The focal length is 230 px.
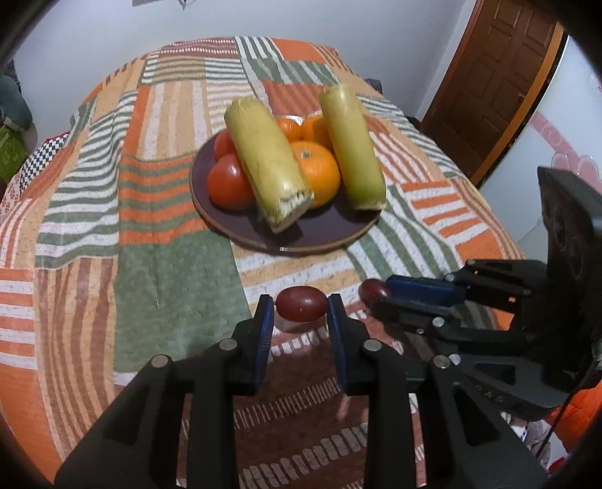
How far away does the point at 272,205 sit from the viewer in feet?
0.443

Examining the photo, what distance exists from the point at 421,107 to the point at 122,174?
7.835 ft

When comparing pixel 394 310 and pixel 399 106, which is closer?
pixel 394 310

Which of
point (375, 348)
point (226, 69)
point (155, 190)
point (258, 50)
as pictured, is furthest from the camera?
point (258, 50)

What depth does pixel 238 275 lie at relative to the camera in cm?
15.7

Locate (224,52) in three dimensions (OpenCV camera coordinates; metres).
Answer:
(-0.165, -0.408, 0.349)

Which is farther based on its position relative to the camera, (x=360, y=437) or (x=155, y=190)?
(x=155, y=190)

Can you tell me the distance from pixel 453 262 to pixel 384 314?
104mm

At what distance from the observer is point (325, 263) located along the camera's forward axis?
0.565 feet

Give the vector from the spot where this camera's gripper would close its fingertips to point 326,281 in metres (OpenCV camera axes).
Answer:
(0.017, -0.007, 0.033)

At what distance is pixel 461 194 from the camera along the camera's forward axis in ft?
0.910

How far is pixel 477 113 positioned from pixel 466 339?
6.794ft

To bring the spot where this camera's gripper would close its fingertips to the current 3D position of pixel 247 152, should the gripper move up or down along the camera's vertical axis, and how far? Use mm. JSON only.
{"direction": "up", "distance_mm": 96}

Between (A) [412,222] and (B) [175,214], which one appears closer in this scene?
(B) [175,214]

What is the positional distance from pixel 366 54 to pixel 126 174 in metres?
1.648

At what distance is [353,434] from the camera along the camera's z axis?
0.321 feet

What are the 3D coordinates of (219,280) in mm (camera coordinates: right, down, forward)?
(-58, 26, 153)

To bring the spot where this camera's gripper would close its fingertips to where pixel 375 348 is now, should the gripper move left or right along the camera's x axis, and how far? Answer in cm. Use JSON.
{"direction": "right", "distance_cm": 2.7}

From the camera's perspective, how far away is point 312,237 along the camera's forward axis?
18.0 cm

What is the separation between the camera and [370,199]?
175 millimetres

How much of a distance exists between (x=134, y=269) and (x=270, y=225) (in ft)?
0.373

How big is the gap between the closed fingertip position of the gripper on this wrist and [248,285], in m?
0.044

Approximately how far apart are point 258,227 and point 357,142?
104mm

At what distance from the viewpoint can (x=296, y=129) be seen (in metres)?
0.203

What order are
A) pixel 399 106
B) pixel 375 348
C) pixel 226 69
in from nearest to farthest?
1. pixel 375 348
2. pixel 226 69
3. pixel 399 106

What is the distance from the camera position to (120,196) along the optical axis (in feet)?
0.537

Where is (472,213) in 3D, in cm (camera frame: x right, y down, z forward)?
(23.8, -4.2, 25.8)
